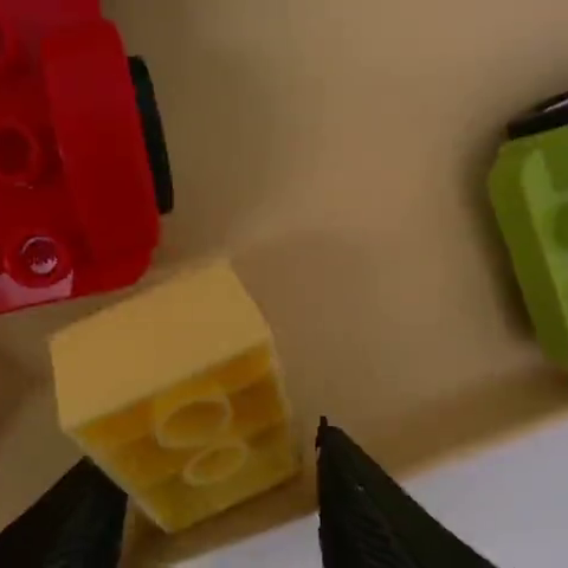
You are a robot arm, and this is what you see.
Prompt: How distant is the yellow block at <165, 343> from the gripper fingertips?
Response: 37 millimetres from the fingertips.

